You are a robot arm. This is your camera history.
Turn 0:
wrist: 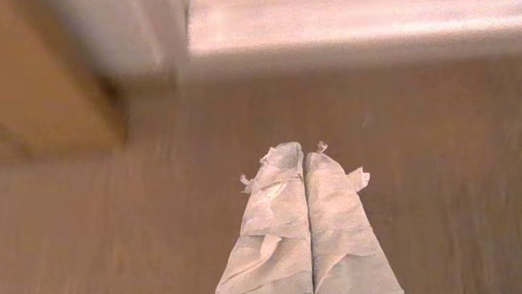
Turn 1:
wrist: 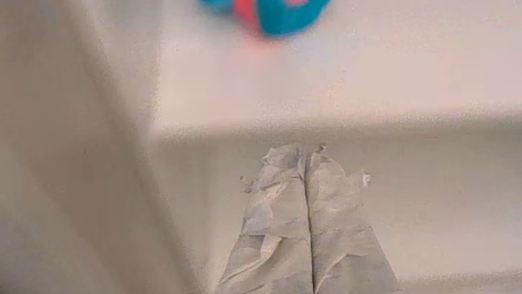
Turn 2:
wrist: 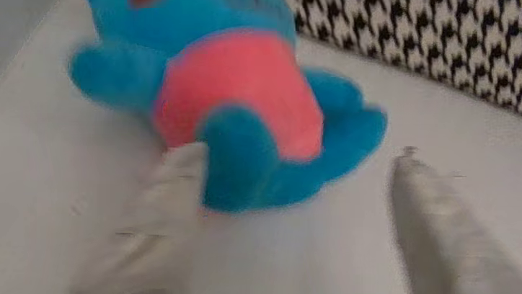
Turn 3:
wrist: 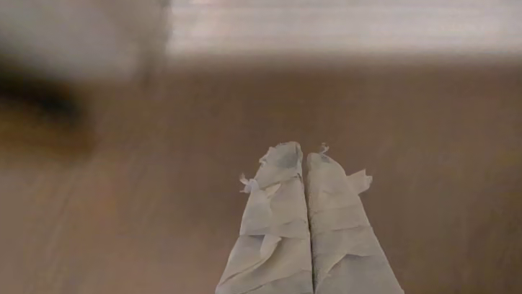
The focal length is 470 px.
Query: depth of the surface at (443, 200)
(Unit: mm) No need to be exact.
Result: roughly 630 mm
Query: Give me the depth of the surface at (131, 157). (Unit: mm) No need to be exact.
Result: roughly 616 mm
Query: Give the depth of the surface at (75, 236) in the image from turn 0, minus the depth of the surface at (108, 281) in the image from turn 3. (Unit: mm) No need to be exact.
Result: 99 mm
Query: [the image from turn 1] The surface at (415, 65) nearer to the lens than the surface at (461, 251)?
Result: yes
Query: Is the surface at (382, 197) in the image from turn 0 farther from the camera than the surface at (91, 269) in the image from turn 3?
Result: yes
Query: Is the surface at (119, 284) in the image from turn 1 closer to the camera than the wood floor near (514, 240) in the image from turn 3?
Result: yes
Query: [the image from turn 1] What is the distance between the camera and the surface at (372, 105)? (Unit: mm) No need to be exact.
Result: roughly 458 mm
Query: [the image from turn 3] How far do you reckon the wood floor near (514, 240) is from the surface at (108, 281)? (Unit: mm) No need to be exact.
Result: roughly 550 mm
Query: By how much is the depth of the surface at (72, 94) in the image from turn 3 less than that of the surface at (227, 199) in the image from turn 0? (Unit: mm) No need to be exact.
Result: 111 mm
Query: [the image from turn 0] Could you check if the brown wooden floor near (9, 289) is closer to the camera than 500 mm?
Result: no
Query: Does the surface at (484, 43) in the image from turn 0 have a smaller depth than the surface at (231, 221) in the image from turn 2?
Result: no
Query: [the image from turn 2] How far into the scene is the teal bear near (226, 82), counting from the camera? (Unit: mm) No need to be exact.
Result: roughly 210 mm
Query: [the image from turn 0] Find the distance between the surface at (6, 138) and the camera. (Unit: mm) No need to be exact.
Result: roughly 672 mm
